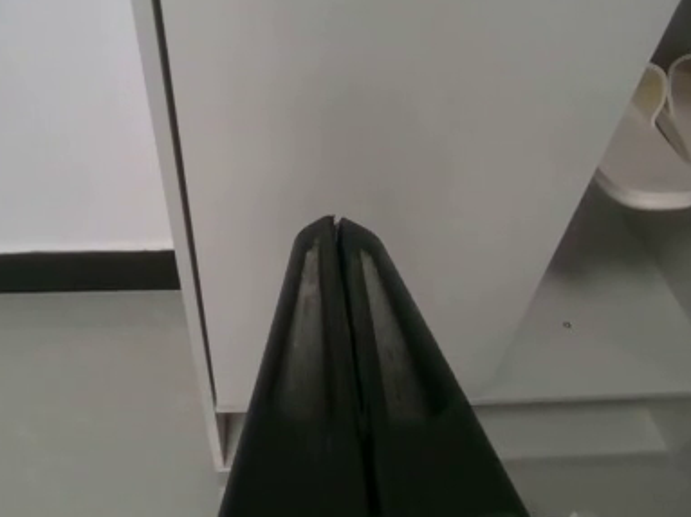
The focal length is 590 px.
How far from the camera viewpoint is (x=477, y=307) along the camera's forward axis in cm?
42.7

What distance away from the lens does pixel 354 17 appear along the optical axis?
257 millimetres

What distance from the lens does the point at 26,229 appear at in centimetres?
66.7

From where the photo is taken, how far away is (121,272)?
72.2 centimetres

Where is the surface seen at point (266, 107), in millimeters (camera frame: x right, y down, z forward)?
(-38, -72, 281)

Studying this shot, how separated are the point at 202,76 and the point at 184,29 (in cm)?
2.3

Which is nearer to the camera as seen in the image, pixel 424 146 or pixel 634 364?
pixel 424 146

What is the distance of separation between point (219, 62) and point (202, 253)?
0.121 metres

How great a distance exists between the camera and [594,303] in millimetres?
631

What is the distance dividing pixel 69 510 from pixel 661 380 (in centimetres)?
57.9

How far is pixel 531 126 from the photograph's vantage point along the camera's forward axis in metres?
0.318

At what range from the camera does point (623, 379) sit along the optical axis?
57.6cm

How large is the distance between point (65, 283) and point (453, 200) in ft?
1.843

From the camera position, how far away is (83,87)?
55.4 centimetres

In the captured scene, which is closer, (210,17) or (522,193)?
(210,17)

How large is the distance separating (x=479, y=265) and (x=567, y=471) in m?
0.373

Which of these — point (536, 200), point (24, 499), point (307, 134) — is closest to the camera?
point (307, 134)

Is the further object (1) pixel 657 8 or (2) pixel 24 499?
(2) pixel 24 499

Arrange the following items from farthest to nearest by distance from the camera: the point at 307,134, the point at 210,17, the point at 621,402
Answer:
1. the point at 621,402
2. the point at 307,134
3. the point at 210,17

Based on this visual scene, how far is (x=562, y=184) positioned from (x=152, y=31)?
0.778 ft

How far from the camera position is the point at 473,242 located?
0.376m

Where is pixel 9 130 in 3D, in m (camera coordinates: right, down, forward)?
(-0.342, -0.131, 0.576)

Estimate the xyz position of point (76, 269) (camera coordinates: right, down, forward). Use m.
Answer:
(-0.333, 0.013, 0.708)
